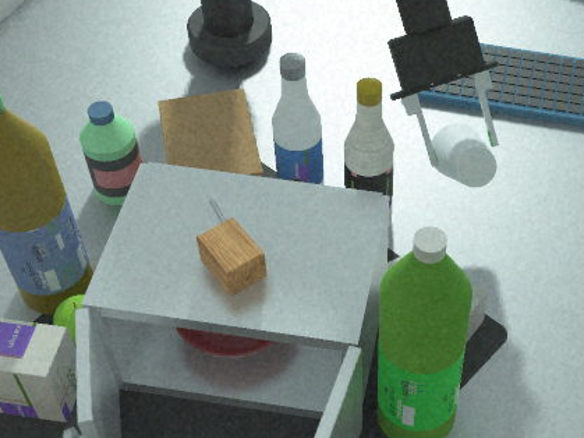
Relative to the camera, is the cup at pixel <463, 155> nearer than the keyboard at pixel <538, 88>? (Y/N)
Y.
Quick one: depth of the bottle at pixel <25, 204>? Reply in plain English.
It's 1113 millimetres away.
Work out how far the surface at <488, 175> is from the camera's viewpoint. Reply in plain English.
Around 1173 millimetres.
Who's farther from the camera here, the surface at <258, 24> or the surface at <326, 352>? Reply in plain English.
The surface at <258, 24> is more distant.
